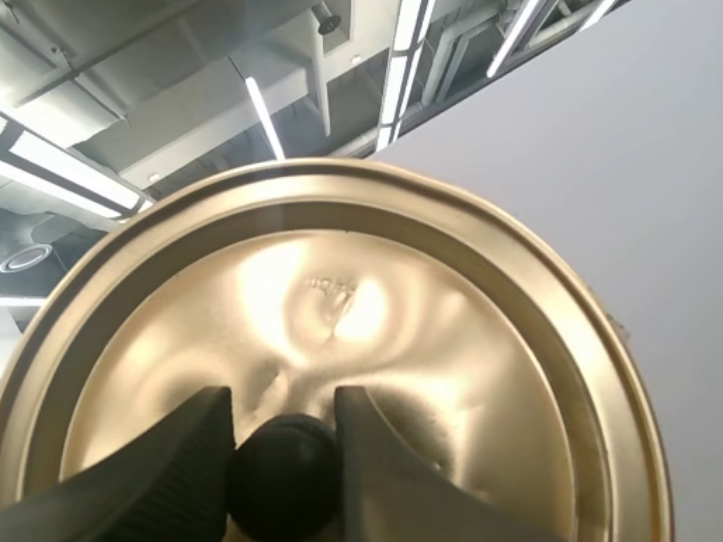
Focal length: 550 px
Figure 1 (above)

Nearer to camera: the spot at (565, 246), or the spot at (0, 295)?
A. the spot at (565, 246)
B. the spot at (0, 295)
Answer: A
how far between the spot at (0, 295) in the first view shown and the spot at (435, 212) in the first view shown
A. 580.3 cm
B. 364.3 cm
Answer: B
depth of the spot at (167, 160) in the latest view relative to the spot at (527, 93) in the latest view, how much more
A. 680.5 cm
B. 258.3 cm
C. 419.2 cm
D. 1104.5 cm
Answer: B
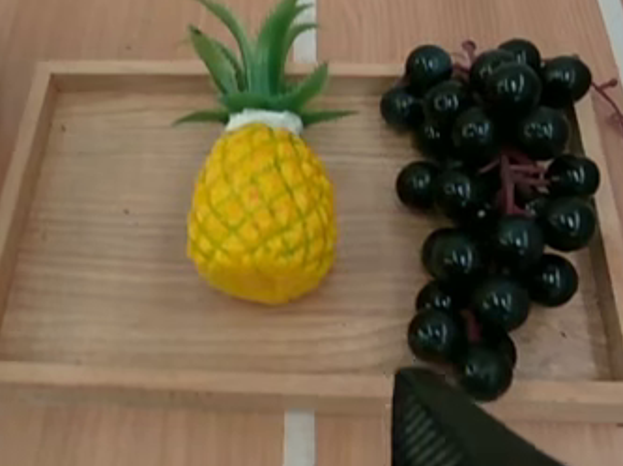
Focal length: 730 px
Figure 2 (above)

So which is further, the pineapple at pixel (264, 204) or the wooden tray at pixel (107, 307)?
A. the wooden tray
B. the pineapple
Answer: A
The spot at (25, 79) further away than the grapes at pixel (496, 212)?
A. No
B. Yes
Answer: B
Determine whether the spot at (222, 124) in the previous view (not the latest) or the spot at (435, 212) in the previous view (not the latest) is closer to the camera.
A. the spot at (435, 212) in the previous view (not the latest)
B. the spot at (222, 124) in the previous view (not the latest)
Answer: A
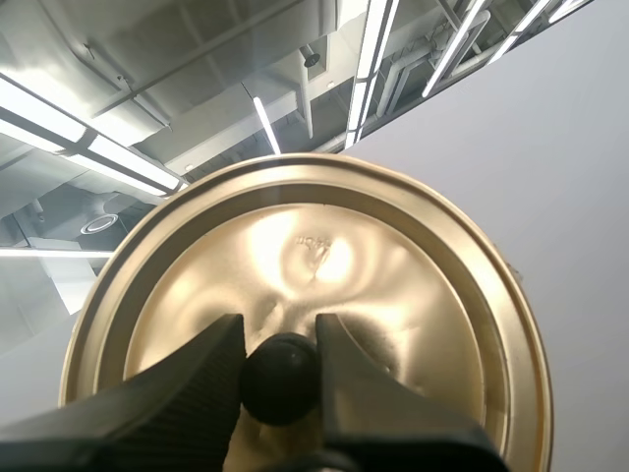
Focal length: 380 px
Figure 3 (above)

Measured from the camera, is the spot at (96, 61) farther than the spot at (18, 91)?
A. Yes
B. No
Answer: A
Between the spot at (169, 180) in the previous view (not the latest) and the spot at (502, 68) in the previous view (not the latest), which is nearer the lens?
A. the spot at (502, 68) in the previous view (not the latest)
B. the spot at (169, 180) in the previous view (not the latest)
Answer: A
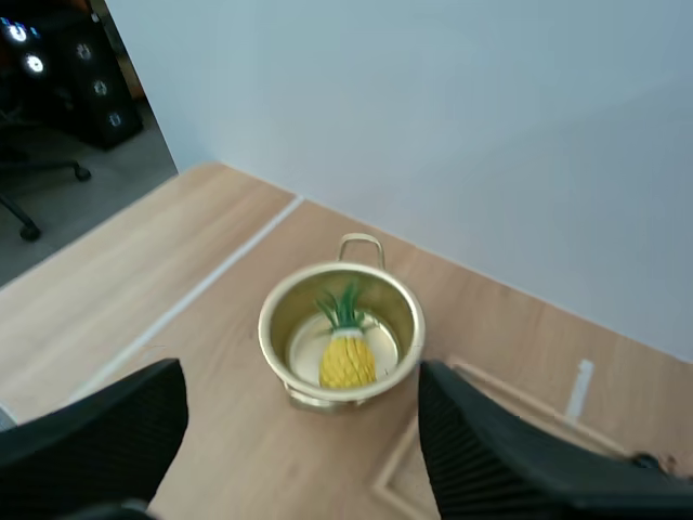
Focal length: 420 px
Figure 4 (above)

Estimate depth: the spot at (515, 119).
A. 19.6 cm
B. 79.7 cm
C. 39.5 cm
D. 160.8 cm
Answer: C
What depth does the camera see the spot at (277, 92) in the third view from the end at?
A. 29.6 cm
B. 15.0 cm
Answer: A
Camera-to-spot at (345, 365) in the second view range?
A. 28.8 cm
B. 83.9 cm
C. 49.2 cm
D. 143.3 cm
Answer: A
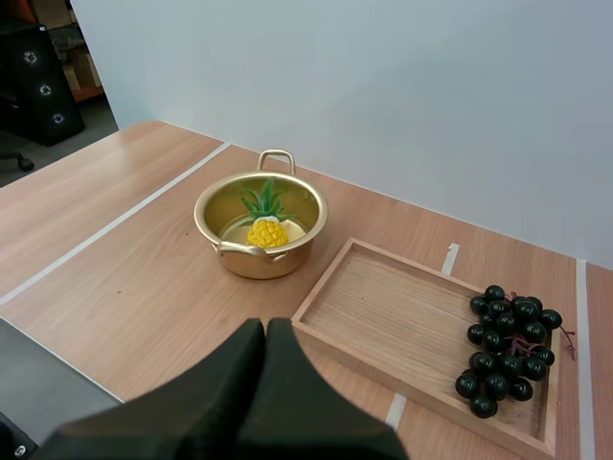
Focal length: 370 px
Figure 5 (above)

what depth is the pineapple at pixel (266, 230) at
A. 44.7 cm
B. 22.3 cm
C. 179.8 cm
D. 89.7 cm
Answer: A
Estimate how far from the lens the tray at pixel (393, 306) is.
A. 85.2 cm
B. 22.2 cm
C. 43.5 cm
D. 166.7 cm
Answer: C
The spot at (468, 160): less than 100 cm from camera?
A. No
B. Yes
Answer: B
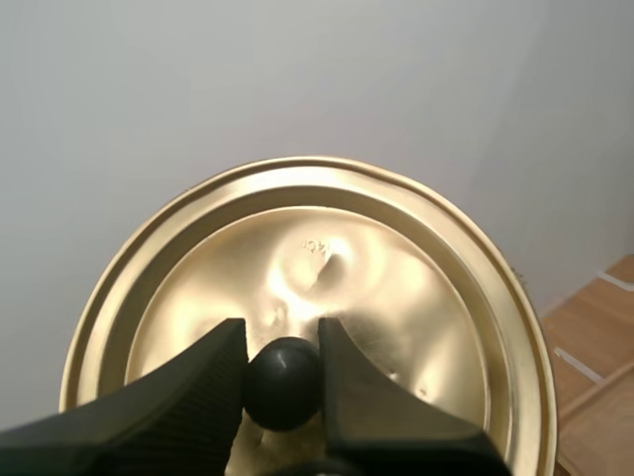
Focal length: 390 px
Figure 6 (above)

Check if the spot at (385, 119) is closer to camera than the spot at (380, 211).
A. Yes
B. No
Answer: B
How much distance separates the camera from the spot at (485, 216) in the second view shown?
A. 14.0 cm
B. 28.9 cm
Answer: B
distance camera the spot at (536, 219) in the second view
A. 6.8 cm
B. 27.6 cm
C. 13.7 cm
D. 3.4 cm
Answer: B
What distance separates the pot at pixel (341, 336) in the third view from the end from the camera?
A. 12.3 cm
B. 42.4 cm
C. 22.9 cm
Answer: B
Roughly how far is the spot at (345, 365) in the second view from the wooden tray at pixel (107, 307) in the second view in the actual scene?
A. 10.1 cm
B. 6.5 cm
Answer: A
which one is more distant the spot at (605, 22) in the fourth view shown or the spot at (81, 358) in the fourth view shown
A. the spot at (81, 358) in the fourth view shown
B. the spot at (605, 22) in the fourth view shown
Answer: A
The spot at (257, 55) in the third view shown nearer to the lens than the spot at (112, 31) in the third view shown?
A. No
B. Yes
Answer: A
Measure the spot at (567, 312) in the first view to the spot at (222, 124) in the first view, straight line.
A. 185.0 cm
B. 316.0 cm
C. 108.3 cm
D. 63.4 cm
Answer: B
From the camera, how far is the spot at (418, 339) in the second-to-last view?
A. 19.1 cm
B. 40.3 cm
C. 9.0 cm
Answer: B
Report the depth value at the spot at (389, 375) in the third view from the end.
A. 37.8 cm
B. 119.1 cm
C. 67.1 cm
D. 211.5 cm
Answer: A
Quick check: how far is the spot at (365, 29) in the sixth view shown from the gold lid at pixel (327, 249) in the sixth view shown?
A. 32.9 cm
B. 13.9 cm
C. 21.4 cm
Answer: A
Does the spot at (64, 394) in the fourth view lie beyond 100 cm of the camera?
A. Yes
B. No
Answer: B
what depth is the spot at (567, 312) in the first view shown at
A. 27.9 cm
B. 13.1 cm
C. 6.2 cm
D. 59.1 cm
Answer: B
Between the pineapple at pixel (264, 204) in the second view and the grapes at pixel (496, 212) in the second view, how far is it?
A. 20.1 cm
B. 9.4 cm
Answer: B
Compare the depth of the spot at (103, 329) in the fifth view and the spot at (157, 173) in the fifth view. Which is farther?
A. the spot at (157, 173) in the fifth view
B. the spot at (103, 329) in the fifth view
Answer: A
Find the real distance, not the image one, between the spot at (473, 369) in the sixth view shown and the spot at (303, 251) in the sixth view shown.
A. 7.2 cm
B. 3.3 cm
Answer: A
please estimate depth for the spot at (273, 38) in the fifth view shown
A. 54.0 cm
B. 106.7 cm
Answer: A
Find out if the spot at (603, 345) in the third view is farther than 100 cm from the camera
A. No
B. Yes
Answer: A
